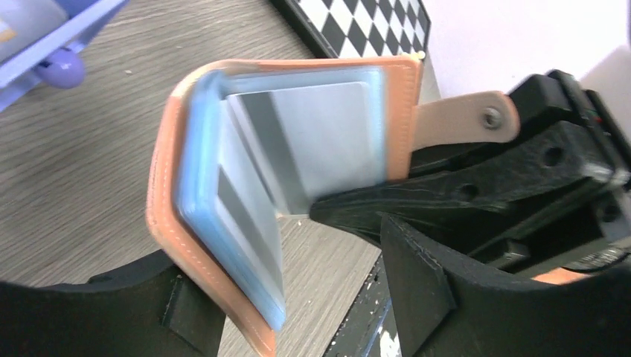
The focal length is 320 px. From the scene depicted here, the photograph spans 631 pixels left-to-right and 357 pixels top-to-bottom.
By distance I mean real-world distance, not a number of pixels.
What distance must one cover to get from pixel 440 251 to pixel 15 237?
195mm

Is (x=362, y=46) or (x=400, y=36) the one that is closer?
(x=362, y=46)

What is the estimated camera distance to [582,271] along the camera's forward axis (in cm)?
15.4

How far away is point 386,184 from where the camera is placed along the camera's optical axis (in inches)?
5.99

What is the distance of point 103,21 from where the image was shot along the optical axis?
153 mm

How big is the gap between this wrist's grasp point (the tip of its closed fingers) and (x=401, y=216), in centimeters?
4.3

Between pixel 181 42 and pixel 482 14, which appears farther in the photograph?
pixel 482 14

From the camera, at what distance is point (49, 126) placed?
170mm

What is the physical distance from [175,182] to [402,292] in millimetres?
83

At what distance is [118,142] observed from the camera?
0.196 metres

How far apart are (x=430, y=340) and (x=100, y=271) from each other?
0.600 ft

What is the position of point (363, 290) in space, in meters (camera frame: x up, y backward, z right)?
(-0.134, -0.388, 0.058)

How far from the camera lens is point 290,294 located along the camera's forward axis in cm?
29.7

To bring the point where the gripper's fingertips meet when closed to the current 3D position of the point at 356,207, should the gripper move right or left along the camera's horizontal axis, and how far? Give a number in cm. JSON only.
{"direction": "right", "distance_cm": 2.3}

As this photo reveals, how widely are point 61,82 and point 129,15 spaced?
3.47 inches

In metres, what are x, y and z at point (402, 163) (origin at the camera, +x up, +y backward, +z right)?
(0.007, -0.146, 0.039)

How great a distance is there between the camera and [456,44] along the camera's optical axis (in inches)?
24.92

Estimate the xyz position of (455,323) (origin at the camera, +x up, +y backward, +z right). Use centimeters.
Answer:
(-3.2, -7.0, 3.1)

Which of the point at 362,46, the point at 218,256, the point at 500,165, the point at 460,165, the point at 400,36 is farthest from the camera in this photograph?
the point at 400,36

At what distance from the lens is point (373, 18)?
0.424 meters

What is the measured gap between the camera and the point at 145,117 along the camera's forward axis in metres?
0.210

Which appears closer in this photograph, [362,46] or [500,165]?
[500,165]

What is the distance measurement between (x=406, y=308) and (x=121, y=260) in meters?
0.170

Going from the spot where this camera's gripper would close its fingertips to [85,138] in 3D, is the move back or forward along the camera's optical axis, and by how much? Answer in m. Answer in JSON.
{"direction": "forward", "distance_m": 0.033}

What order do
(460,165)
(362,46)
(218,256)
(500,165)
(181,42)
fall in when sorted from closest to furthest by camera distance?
(218,256) → (500,165) → (460,165) → (181,42) → (362,46)

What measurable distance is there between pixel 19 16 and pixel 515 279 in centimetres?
22.6

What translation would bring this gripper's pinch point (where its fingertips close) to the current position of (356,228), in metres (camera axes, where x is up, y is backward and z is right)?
(-0.007, -0.019, 0.024)
